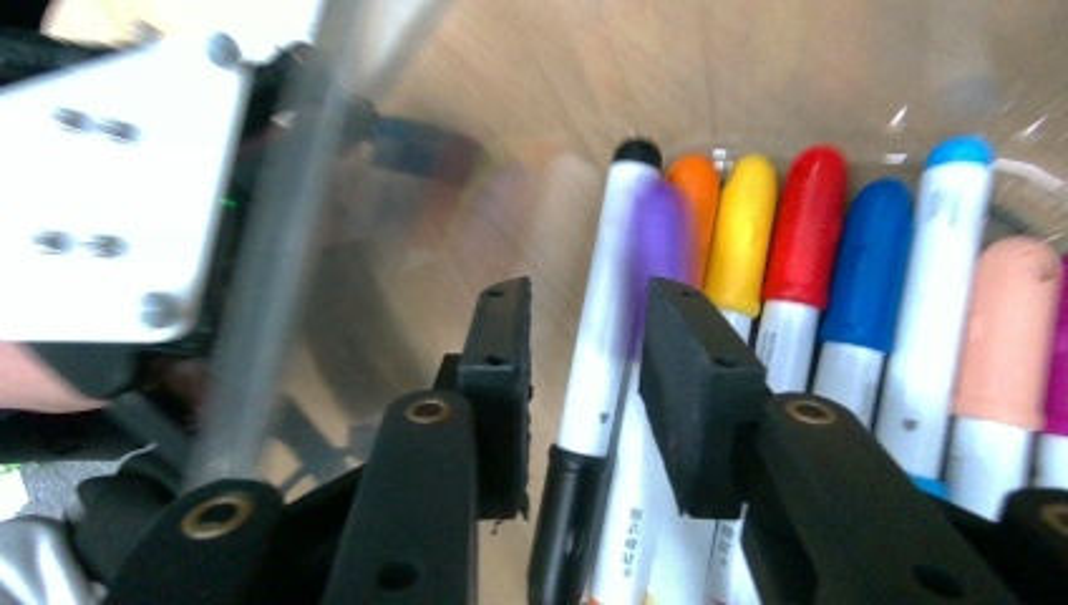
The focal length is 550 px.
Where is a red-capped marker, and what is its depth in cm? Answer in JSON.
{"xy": [809, 220], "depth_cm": 15.1}
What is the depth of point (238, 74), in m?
0.11
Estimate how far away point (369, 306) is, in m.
0.22
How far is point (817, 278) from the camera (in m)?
0.15
